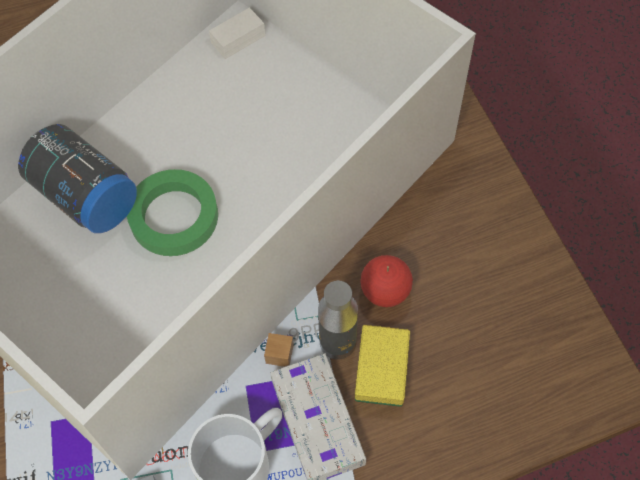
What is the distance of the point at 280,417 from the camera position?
103.8 centimetres

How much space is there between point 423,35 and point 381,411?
44.7cm

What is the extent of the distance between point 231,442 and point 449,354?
0.911 feet

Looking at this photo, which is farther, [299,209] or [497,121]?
[497,121]

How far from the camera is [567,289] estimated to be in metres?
1.149

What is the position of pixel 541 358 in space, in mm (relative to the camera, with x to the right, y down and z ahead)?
(264, 141, 1109)

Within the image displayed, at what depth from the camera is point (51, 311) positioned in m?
1.143

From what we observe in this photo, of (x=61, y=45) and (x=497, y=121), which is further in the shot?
(x=497, y=121)

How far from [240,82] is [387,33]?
24.3cm

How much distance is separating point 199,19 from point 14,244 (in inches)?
16.08

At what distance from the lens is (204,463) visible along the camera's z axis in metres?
1.052

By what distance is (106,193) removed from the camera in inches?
43.66

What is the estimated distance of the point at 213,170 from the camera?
1233 millimetres

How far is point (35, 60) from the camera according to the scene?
1102mm

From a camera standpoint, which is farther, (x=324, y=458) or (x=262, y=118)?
(x=262, y=118)

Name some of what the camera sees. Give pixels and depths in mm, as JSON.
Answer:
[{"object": "block", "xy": [237, 33], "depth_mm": 1304}]

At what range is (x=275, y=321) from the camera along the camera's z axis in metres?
1.114

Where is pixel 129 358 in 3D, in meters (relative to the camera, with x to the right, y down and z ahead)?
(-0.228, 0.142, 1.113)
